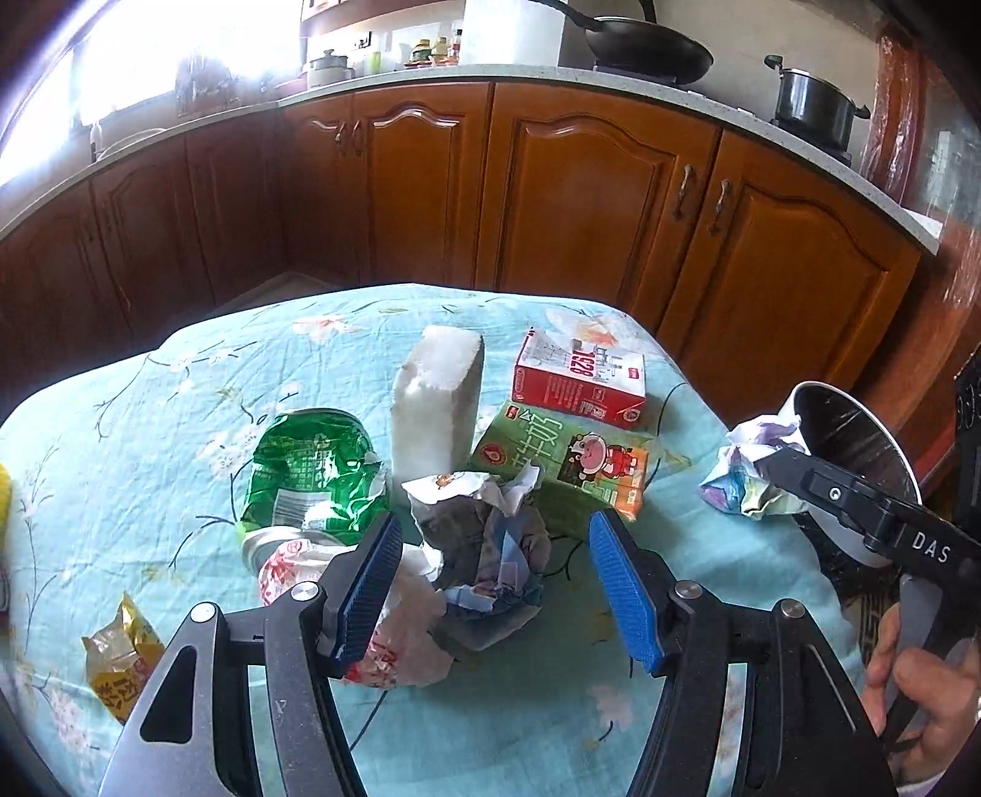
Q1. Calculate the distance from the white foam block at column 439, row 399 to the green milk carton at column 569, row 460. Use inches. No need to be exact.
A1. 3 in.

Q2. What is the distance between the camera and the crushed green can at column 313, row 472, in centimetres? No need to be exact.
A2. 17 cm.

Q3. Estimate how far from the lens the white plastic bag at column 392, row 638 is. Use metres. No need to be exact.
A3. 0.10 m.

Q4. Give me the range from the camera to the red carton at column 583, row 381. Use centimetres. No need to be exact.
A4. 23 cm.

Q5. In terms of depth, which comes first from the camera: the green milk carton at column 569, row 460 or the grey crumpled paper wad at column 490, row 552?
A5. The grey crumpled paper wad.

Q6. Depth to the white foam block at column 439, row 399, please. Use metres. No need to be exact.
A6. 0.13 m.

